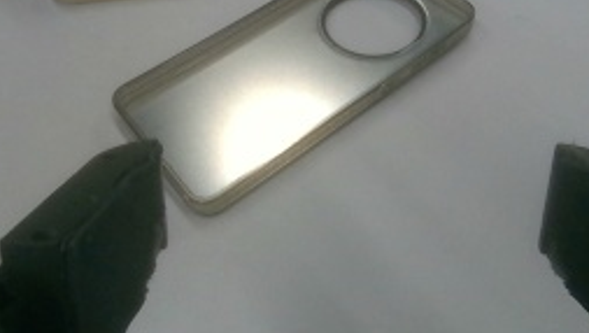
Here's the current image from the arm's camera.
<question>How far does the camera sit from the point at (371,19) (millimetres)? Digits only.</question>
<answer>258</answer>
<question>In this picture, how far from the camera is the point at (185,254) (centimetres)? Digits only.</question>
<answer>19.5</answer>
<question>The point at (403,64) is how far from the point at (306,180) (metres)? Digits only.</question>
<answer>0.079</answer>
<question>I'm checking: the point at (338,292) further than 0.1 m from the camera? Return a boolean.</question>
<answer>True</answer>
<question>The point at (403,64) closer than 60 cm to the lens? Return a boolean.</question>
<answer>True</answer>
